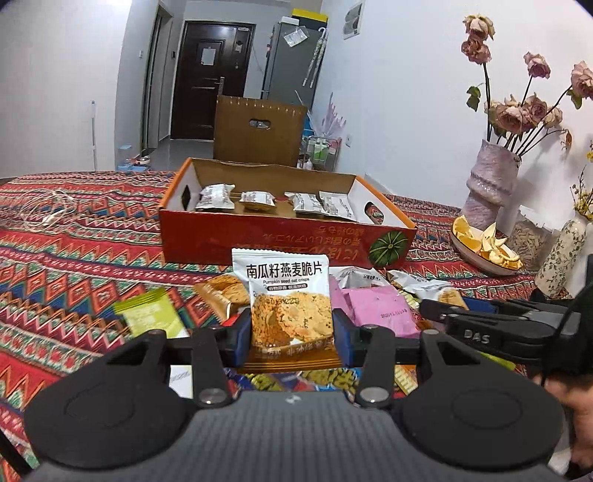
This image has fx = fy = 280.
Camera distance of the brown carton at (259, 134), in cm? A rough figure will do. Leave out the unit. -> 111
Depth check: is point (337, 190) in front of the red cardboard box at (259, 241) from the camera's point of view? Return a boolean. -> False
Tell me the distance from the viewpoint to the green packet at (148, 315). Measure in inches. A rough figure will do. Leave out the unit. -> 8
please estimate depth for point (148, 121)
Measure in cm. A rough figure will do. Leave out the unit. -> 314
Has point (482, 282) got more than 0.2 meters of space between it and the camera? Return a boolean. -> True
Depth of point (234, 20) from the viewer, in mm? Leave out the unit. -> 3276
